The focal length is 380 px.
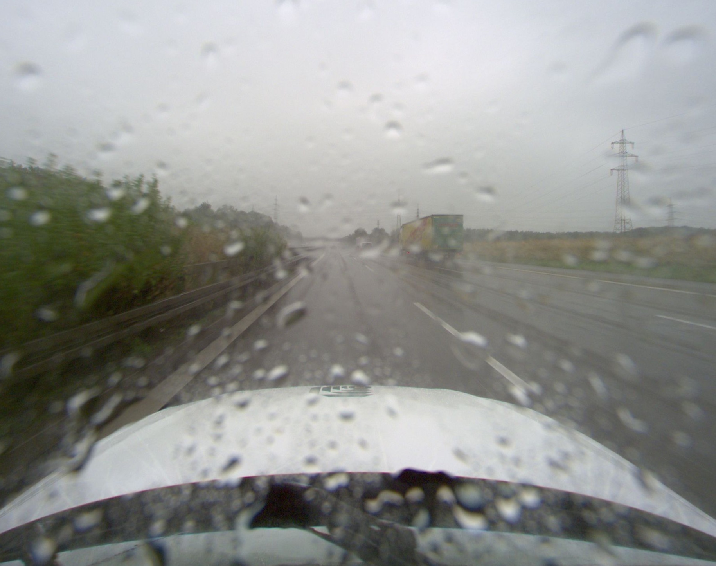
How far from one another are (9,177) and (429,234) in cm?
2849

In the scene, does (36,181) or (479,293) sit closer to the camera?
(36,181)

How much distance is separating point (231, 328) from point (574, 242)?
3090cm

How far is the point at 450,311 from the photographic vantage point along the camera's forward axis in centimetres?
3008

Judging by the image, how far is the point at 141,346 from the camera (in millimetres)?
4530

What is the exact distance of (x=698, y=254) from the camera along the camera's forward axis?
20008 mm

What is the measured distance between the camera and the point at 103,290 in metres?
3.80

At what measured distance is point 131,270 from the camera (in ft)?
13.3

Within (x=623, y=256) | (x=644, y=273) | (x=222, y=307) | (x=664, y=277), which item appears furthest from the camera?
(x=623, y=256)

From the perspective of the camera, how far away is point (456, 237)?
2969cm

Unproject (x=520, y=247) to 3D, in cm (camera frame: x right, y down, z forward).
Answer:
(1679, -379, 4059)

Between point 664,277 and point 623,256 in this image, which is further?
point 623,256

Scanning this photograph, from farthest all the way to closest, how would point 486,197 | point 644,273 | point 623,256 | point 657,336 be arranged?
point 486,197 → point 623,256 → point 644,273 → point 657,336

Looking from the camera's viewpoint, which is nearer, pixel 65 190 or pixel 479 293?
pixel 65 190

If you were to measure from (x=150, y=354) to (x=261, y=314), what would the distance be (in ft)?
12.7

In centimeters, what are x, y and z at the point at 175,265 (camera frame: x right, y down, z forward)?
(-264, -26, 531)

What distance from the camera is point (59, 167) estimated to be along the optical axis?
356 cm

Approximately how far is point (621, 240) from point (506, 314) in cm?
2619

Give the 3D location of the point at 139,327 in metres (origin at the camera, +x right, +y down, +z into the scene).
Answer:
(-2.63, 0.52, 4.48)

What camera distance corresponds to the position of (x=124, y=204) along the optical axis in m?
3.96

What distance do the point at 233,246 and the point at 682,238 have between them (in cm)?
2670

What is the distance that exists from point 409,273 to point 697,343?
80.5 feet

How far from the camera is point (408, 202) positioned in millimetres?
29382
